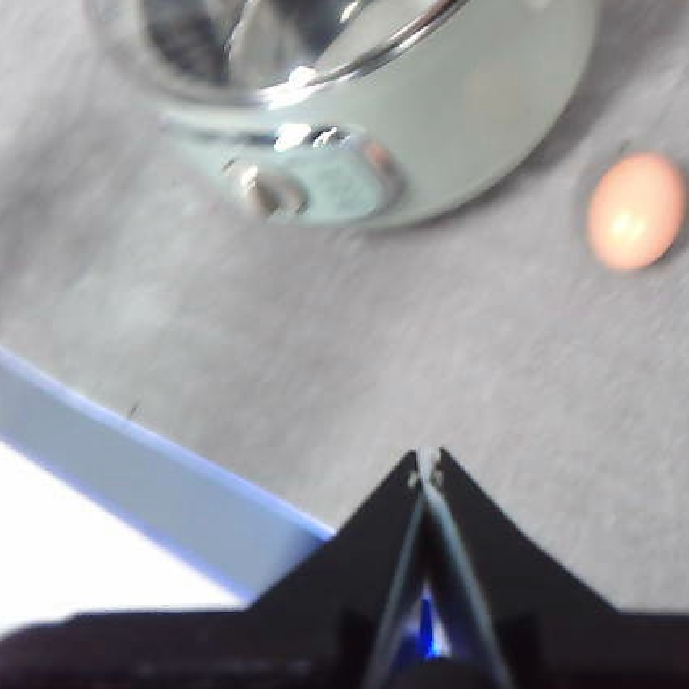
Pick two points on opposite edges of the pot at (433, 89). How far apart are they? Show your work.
Physical size ≈ 21.5 cm
Edges: (139, 86), (576, 86)
Size in the image = 576 − 139 = 437 px
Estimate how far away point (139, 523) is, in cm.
41.3
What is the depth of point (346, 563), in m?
0.09
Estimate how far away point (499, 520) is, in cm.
10.2
